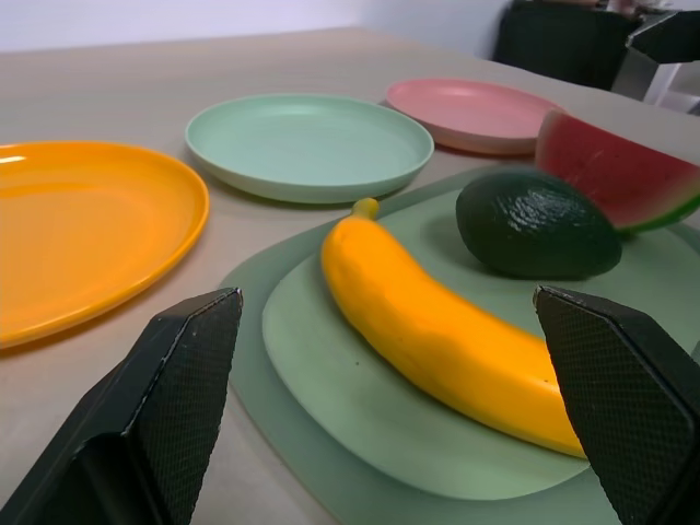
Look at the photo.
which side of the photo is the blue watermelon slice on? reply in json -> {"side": "right", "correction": "the watermelon slice is red with a green rind, not blue"}
Between the banana at (438,338) and the orange-yellow plate at (76,234), what's closest to the camera? -> In the comparison between the banana at (438,338) and the orange-yellow plate at (76,234), the closer to the camera is the banana.
For the log: distance between the pale green mat at (361,438) and the banana at (438,338) (centimetres)? No need to be exact. -> The Euclidean distance from the pale green mat at (361,438) to the banana at (438,338) measures 5 cm.
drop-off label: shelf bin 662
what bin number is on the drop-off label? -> bin 662
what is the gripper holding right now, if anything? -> nothing, it's open
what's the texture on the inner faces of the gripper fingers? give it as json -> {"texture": "fine grid of small bumps"}
